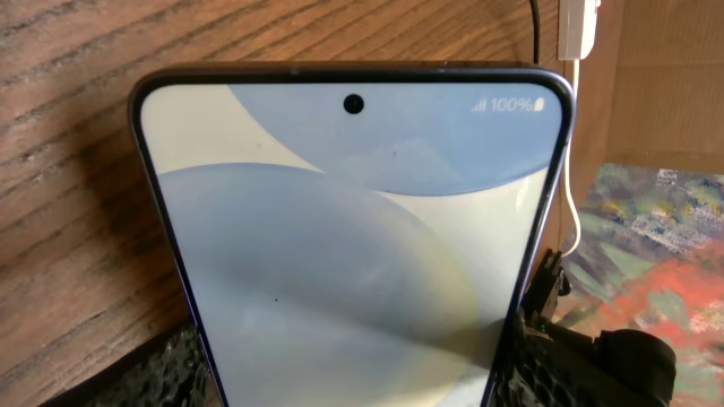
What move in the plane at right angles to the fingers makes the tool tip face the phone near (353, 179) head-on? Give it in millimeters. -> 1 mm left, 47 mm up
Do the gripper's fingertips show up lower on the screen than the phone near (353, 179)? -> yes
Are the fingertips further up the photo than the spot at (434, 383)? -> yes
